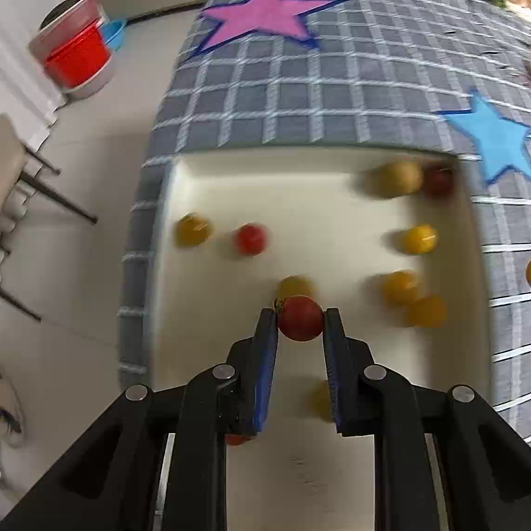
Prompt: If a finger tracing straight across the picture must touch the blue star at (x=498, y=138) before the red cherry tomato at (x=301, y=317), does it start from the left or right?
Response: right

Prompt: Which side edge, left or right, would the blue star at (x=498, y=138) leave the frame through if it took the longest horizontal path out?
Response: left

